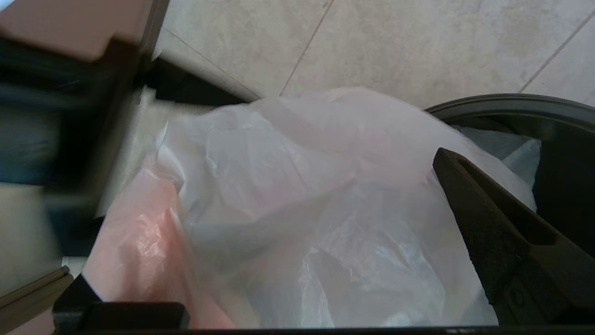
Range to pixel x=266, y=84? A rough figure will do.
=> 55 cm
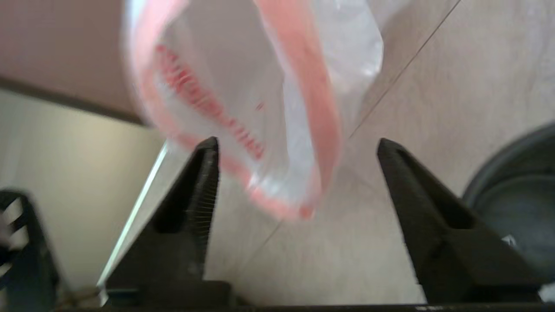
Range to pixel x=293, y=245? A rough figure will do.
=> 62 cm
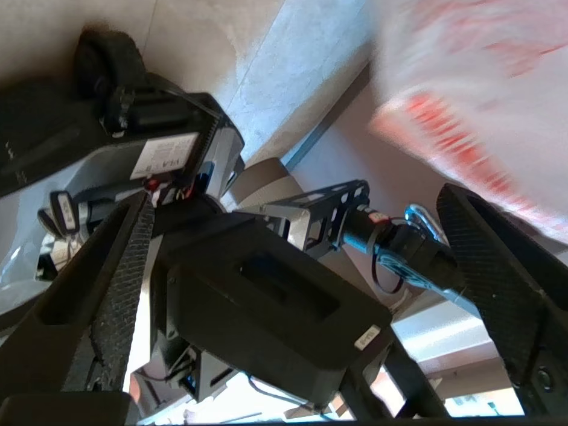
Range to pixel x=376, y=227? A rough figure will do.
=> 74 cm
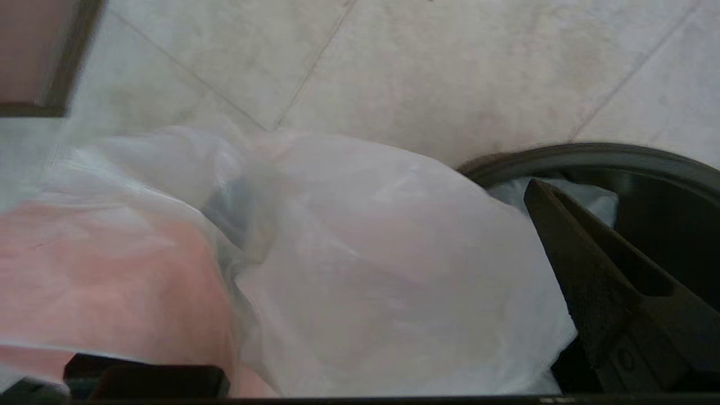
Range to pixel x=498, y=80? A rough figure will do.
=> 41 cm
